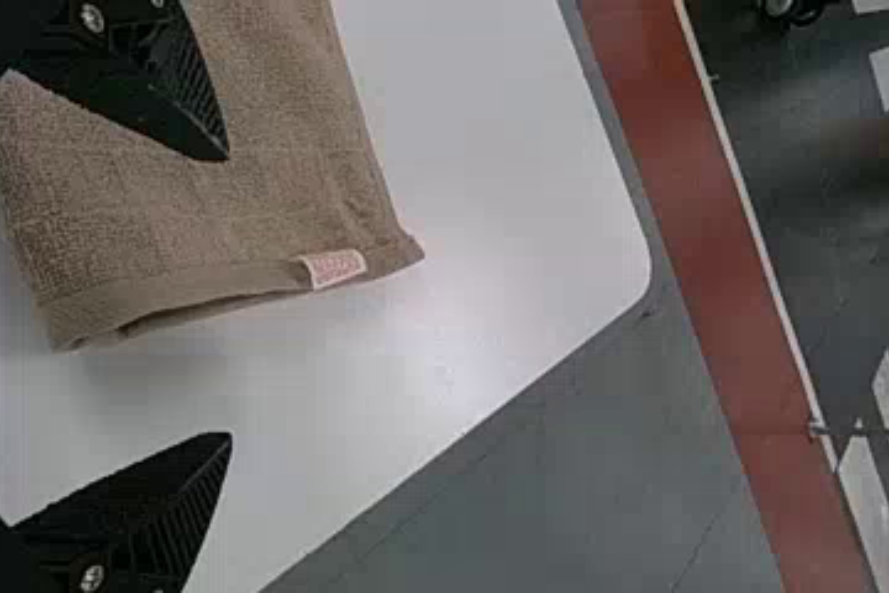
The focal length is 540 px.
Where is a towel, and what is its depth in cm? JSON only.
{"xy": [164, 240], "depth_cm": 21.7}
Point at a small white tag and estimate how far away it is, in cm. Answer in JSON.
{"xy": [334, 265], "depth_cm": 24.3}
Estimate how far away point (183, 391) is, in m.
0.222
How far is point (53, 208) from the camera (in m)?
0.195
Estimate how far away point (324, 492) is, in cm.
25.0
